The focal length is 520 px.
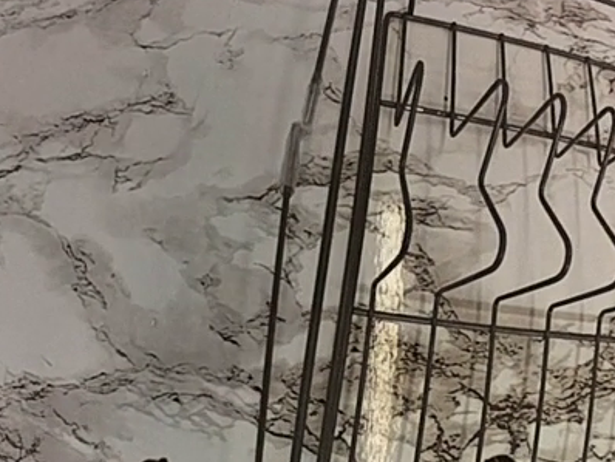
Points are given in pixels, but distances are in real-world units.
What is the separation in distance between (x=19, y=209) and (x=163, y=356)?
0.12 meters

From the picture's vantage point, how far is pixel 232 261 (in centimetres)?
25.7

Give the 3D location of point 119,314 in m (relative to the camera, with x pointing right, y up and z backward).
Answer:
(-0.095, -0.042, -0.250)

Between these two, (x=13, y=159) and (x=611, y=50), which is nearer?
(x=13, y=159)

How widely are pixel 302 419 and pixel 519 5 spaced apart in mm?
275

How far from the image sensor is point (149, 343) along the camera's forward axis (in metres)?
0.25

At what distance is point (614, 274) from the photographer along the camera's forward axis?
259mm

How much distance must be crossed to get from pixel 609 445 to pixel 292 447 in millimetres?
174

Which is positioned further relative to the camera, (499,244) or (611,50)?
(611,50)

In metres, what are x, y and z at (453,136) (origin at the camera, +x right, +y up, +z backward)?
(0.077, 0.050, -0.266)

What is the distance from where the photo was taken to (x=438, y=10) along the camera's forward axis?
0.944 feet

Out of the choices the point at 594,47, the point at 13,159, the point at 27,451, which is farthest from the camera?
the point at 594,47

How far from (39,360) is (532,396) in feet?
0.84

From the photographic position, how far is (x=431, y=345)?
0.25m

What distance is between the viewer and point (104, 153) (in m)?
0.27

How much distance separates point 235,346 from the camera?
0.25 meters

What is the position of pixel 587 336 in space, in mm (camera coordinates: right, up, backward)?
(152, -58, -252)

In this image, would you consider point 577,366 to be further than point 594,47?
No

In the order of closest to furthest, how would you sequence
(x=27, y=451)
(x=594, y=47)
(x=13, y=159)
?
(x=27, y=451)
(x=13, y=159)
(x=594, y=47)

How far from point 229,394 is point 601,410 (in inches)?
7.85

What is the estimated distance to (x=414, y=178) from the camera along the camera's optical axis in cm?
26.7

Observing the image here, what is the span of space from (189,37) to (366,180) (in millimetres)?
131

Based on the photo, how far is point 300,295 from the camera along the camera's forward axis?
0.25m
